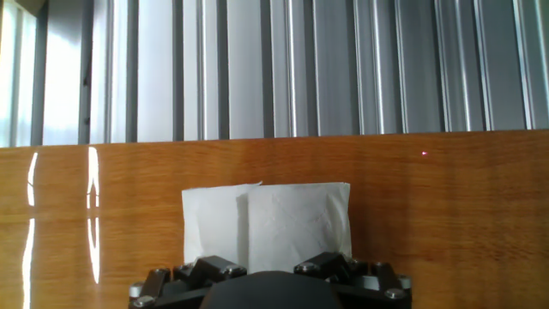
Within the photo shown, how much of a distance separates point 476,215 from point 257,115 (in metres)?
0.213

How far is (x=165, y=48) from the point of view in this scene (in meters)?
0.352

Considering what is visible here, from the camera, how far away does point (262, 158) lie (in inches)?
13.36

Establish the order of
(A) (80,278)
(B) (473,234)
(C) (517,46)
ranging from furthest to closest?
(C) (517,46), (B) (473,234), (A) (80,278)

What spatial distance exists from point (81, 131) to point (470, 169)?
345 mm

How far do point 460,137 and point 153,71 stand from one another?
283mm

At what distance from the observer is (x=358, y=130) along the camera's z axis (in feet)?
1.151

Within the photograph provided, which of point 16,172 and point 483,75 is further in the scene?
point 483,75

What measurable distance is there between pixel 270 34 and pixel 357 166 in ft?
0.474

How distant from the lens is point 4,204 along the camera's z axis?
323 mm

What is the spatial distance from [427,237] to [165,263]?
22.5 cm

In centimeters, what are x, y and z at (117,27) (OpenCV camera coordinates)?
(-14.4, -11.2, 35.2)

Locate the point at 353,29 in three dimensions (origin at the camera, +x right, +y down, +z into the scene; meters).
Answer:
(0.072, -0.113, 0.363)

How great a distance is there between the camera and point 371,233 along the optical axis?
1.104 feet

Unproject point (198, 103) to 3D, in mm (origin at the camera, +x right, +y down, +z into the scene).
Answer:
(-70, -43, 346)

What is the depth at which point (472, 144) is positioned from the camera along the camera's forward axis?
0.351 m

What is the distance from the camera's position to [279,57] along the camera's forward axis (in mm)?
356

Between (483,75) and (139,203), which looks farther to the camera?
(483,75)

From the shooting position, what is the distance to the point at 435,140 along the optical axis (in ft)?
1.147

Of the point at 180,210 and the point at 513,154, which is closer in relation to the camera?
the point at 180,210

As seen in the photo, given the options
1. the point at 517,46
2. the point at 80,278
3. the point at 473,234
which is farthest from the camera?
the point at 517,46

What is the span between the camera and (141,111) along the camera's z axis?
343 millimetres

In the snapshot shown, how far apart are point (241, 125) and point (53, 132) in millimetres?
161
